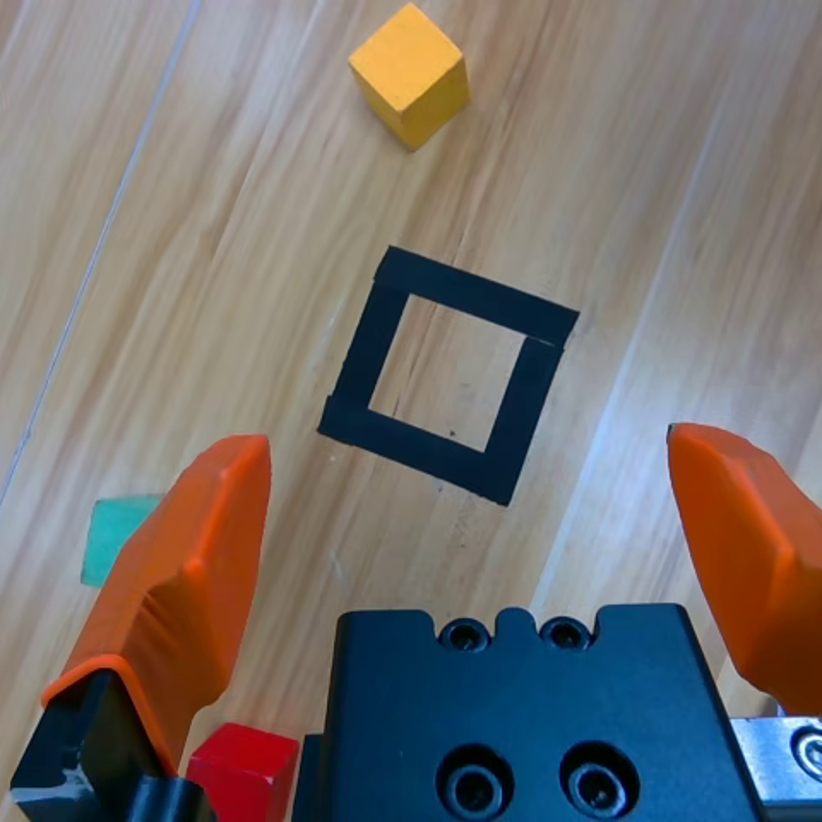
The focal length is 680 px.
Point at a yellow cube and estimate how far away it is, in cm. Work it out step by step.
Location: (408, 67)
Edge pixels: (373, 33), (449, 117)
Size in pixels = sqrt((449 - 373)^2 + (117 - 33)^2) = 113 px
Actual size: about 5.2 cm
Distance from the camera = focal length * actual size / size in pixels = 680 * 5.2 / 113 = 31.3 cm
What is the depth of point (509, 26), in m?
0.34
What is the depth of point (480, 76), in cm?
34.5
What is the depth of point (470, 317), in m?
0.34
